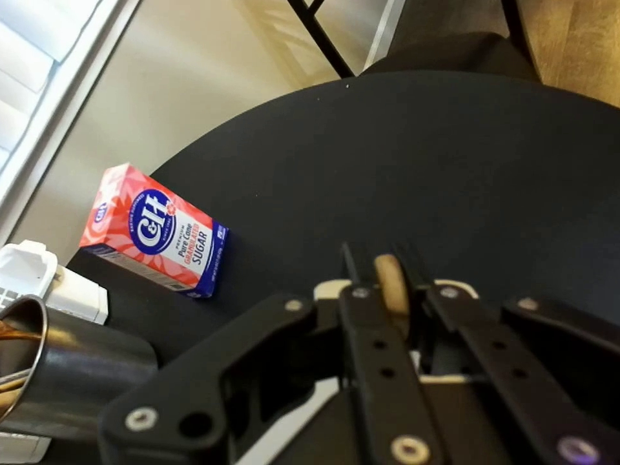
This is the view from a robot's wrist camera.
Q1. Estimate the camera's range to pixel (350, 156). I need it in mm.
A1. Approximately 573 millimeters.

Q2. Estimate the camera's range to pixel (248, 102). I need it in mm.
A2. Approximately 1244 millimeters.

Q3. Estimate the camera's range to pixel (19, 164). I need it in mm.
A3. Approximately 822 millimeters.

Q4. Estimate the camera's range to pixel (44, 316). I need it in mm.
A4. Approximately 480 millimeters.

